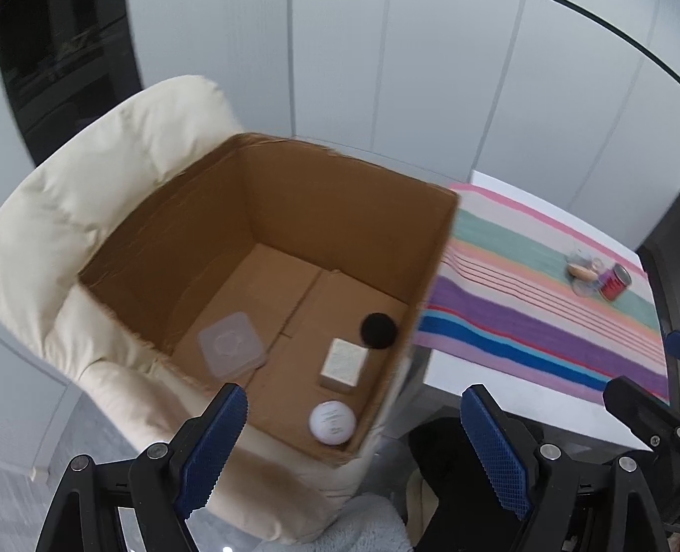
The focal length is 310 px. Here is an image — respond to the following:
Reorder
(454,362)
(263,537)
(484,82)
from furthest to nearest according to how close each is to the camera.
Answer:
(484,82) > (454,362) > (263,537)

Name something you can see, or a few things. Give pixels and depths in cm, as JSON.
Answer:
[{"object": "cardboard box", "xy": [265, 278], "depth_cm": 48.2}]

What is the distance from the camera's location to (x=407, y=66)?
0.979 metres

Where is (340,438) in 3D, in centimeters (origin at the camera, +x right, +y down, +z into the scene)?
(-0.1, 19.3, 32.7)

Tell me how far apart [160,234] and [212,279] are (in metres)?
0.142

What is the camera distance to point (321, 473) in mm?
319

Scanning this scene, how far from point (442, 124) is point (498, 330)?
3.346 feet

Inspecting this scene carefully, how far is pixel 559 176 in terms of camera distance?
3.212 ft

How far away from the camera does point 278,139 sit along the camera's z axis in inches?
13.71

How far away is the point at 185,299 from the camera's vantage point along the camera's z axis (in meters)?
0.407

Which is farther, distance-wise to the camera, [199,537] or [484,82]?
[484,82]

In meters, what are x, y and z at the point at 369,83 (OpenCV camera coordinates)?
(0.115, -0.816, 1.104)

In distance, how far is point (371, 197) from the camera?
0.351 meters

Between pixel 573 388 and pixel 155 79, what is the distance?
1204 millimetres

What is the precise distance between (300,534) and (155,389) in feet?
0.802

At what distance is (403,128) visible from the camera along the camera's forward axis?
1202 mm

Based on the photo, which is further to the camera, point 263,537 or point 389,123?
point 389,123

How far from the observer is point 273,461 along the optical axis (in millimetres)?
323
